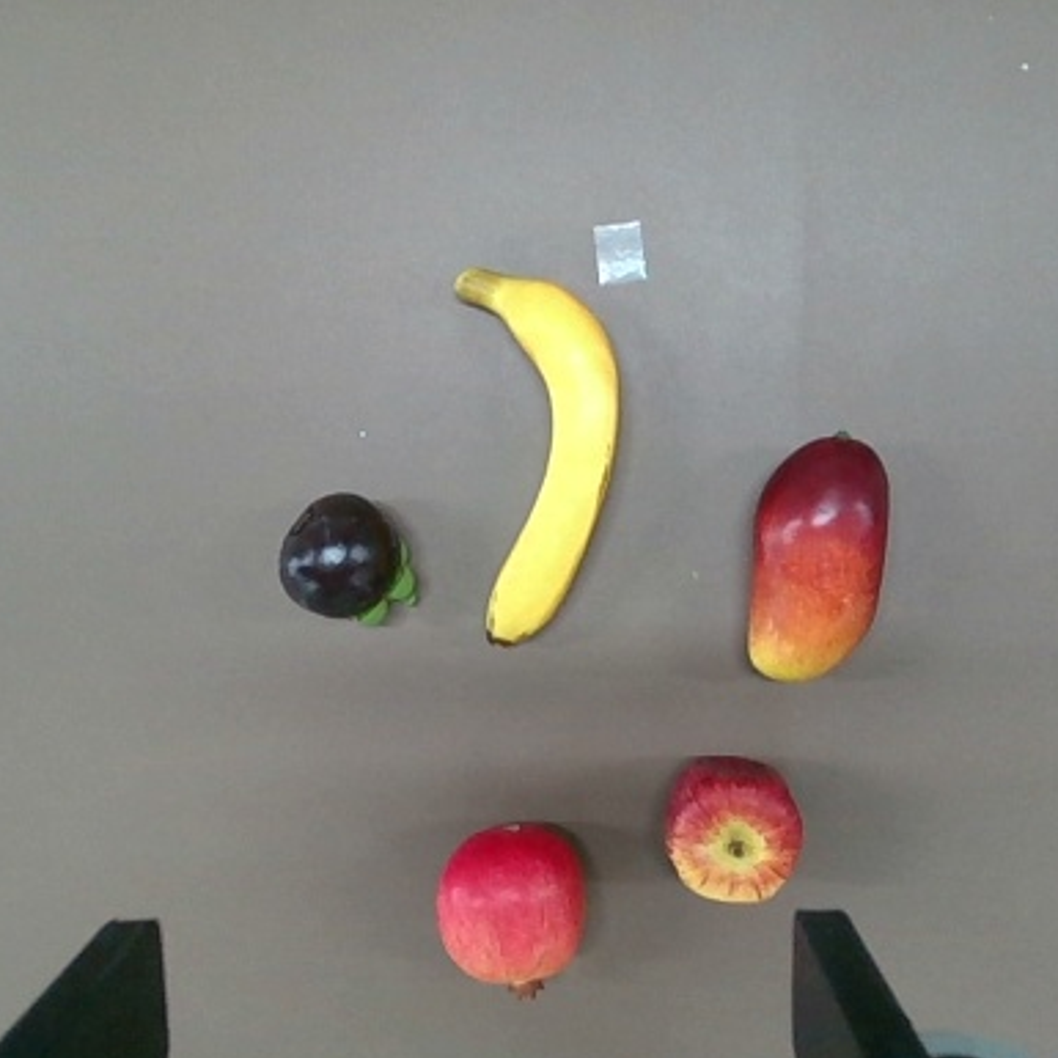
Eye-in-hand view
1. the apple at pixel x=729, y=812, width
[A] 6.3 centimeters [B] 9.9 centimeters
[A]
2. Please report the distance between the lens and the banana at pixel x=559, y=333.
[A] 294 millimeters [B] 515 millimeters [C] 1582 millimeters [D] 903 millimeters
[B]
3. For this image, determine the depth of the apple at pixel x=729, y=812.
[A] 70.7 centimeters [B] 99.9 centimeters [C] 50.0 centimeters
[C]
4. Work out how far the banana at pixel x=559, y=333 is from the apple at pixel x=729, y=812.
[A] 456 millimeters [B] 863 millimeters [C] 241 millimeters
[C]
